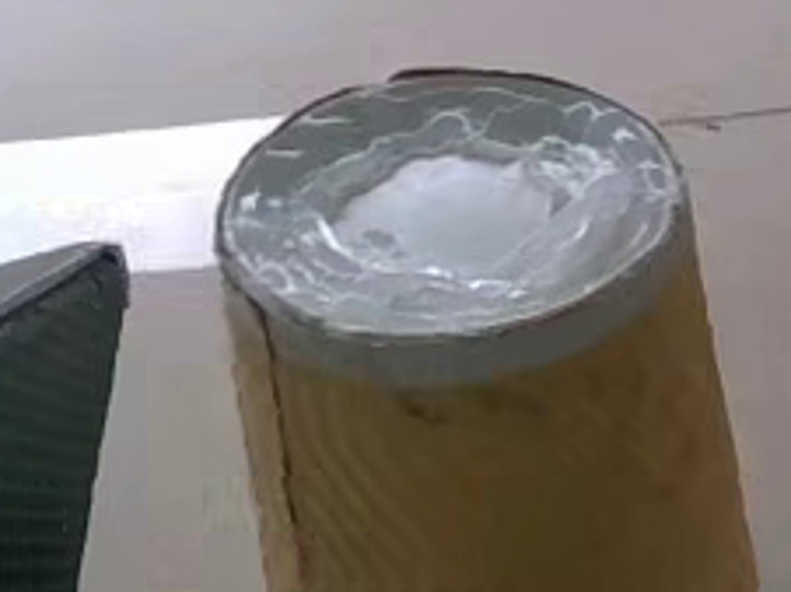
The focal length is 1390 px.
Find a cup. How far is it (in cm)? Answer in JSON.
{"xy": [491, 478], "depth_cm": 14.9}
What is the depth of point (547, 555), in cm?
15.5
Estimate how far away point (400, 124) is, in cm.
16.5
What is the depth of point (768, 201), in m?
0.296
